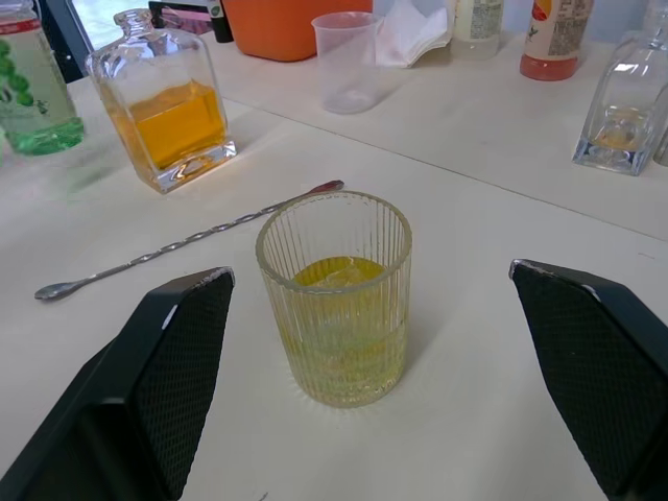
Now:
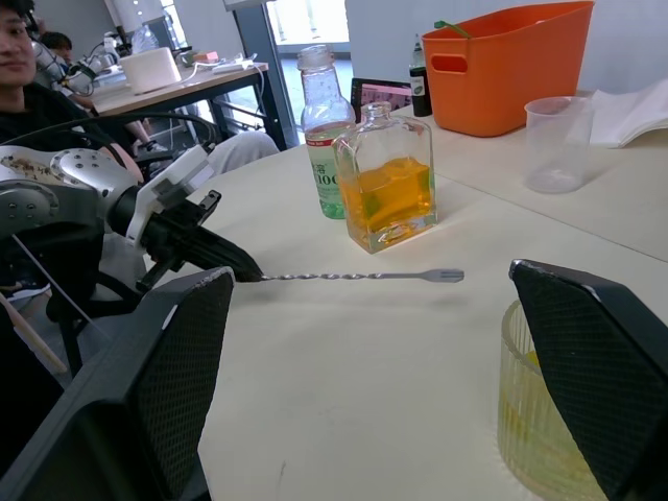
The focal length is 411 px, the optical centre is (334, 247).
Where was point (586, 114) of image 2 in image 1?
[370, 29]
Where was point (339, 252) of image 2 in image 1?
[128, 197]
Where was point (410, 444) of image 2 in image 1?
hidden
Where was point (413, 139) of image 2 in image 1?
[191, 57]
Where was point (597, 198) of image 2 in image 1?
[390, 116]
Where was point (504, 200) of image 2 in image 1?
[306, 124]
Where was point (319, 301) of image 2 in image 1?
[104, 256]
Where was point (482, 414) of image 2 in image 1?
[281, 341]
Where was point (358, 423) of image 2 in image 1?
hidden
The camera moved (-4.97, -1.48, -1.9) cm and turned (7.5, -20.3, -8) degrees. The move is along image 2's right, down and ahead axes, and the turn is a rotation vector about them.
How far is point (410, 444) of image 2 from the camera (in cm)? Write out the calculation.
Same point in image 1: hidden, so can't triangulate
Estimated depth ≈ 25.6 cm
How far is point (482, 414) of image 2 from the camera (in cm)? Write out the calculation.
Same point in image 1: (281, 341)
Lens distortion: small
With the camera's turn undone = (281, 341) rotated by (-7.5, 20.3, 8) degrees = (412, 403)
Disparity in x = 412 - 482 = -70 px
Pixels from centre = 412 - 334 = 78 px
Depth = (focal length · move right - pixels from centre · move ahead) / disparity = (411 · (-4.97) - 78 · (-1.9)) / (-70) = (-2042.67 - (-148.2)) / (-70) = -1894.47 / (-70) = 27.1 cm
